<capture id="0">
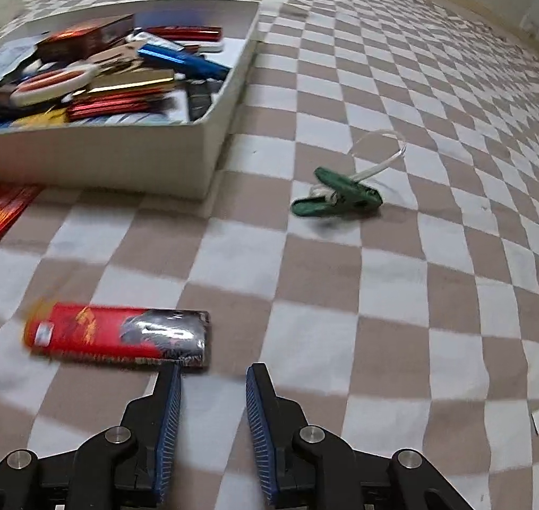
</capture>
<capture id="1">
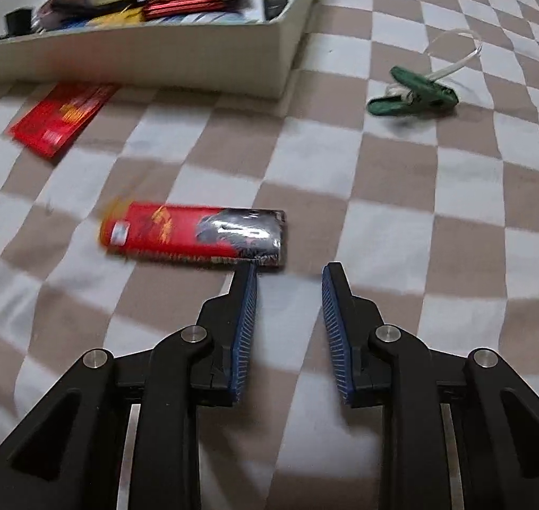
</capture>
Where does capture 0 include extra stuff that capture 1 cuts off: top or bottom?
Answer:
top
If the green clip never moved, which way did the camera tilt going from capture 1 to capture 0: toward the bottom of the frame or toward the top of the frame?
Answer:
toward the top of the frame
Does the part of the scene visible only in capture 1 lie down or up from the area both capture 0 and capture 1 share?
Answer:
down
